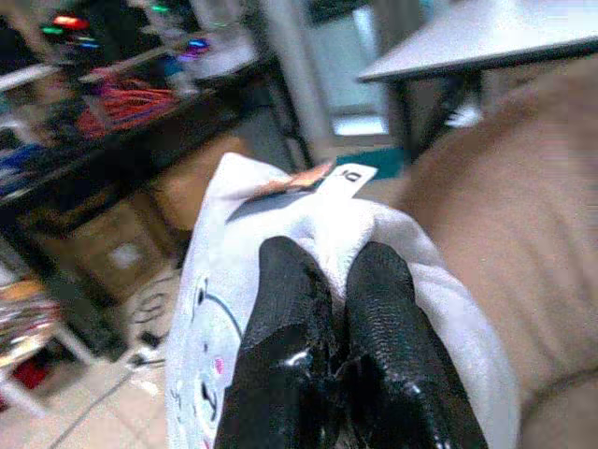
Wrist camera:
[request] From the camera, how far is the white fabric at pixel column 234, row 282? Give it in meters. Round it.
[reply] It's about 0.13 m away.
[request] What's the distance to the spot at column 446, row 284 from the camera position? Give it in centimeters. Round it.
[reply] Roughly 10 cm from the viewpoint.
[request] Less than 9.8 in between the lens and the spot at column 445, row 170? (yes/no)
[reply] No.
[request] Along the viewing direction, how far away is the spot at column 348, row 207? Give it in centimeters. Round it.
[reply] That's 10 cm.
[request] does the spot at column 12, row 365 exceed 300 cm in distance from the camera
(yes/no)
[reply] No.
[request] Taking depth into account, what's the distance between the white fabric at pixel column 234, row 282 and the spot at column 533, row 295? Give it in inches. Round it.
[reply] roughly 17 in
